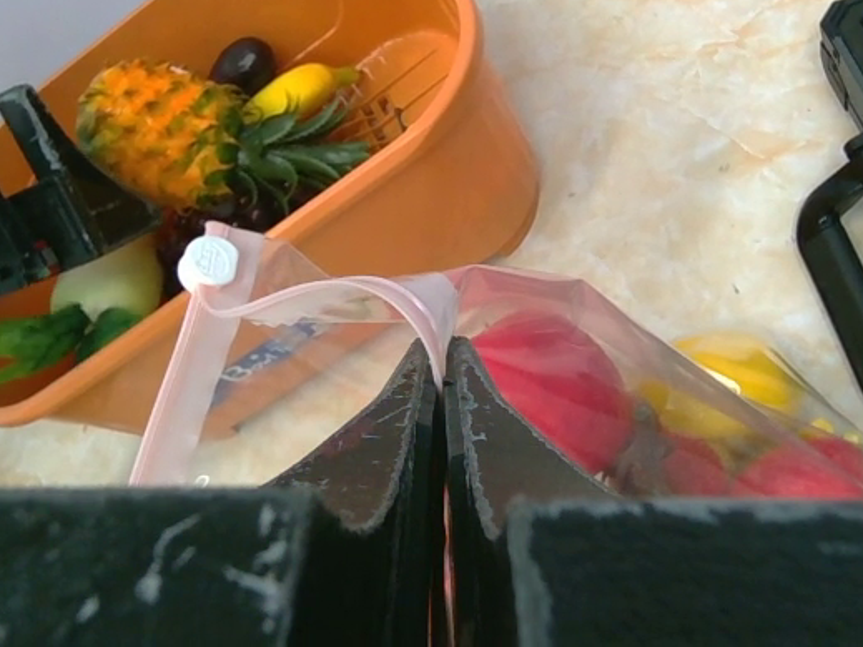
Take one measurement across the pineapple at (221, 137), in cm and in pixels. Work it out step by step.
Actual span ≈ 8.2 cm
Edges: (207, 208), (232, 87)
Apparent span = √((232 − 207)² + (208 − 87)²) = 124 px
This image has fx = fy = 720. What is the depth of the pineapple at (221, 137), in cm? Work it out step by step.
Distance from the camera = focal length × actual span / apparent span = 720 × 8.2 / 124 = 47.6 cm
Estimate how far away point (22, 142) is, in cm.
38.2
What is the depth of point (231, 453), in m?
0.518
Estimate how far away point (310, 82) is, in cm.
54.6
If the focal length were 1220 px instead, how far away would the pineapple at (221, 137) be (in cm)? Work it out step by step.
Distance from the camera = focal length × actual span / apparent span = 1220 × 8.2 / 124 = 80.7 cm
